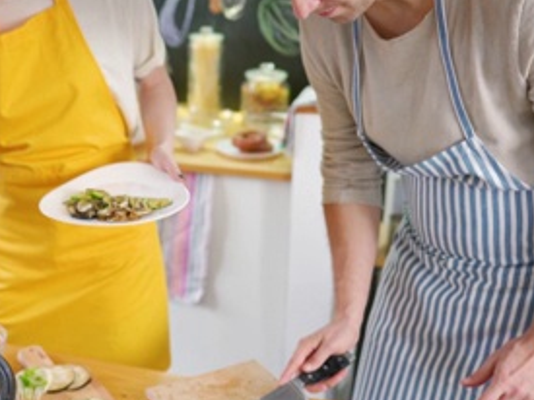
- Need depth of the pink towel @ column 189, row 241 from the camera. (Unit: metres) Digits only.
= 3.2
- What's the physical length of the white plate with food @ column 117, row 197 in metres? Digits only.
= 0.3
